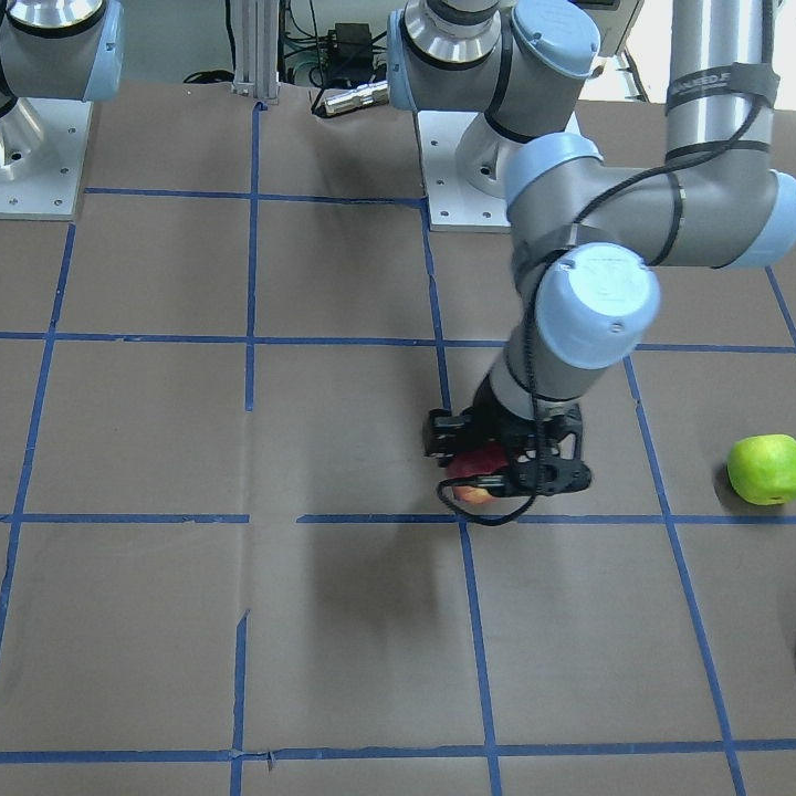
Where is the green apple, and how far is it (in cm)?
(762, 469), 84.0 cm
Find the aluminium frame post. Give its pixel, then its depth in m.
(255, 21), 1.087 m
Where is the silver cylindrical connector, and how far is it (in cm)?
(366, 96), 117.7 cm
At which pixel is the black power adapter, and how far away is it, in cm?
(351, 45), 222.9 cm
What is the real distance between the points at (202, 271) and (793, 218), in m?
0.675
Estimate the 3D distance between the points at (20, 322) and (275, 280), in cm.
32.8
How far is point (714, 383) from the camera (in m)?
0.976
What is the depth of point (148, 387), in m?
0.932
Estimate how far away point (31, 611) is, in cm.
79.5
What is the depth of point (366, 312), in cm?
100.1
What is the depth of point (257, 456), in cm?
89.3
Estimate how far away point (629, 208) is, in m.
0.575
